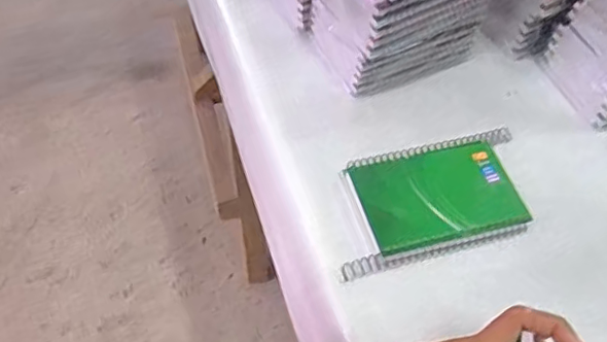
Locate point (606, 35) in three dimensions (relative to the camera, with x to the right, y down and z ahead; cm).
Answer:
(25.5, -11.4, 50.3)

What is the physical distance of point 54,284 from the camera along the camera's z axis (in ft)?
4.041

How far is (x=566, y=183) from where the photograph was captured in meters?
0.502

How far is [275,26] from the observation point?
594mm

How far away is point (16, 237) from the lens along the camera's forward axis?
4.227ft

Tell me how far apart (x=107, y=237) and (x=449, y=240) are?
1.007 m

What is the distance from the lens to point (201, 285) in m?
1.249

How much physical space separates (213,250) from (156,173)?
245mm

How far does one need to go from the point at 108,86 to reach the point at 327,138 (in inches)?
44.28

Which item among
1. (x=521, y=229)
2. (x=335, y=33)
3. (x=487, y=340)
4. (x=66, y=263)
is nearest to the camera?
(x=487, y=340)

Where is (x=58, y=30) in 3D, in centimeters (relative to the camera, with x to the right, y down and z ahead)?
(-63.7, -36.4, 154.9)

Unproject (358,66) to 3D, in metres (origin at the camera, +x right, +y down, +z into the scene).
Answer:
(0.047, -0.090, 0.514)

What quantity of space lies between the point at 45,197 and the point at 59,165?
3.29 inches

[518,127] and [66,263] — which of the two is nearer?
[518,127]

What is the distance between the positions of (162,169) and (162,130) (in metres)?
0.108

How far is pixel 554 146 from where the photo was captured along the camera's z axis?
52.4 cm

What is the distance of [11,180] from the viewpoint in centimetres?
134.6

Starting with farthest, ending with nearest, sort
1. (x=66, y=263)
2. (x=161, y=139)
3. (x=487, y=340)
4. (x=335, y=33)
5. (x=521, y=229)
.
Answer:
(x=161, y=139)
(x=66, y=263)
(x=335, y=33)
(x=521, y=229)
(x=487, y=340)

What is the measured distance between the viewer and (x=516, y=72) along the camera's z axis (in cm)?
57.3

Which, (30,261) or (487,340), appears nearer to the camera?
(487,340)

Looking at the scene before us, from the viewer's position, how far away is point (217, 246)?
4.208 ft

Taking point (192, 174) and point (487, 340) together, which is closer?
point (487, 340)

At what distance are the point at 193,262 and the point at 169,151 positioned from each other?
11.56 inches
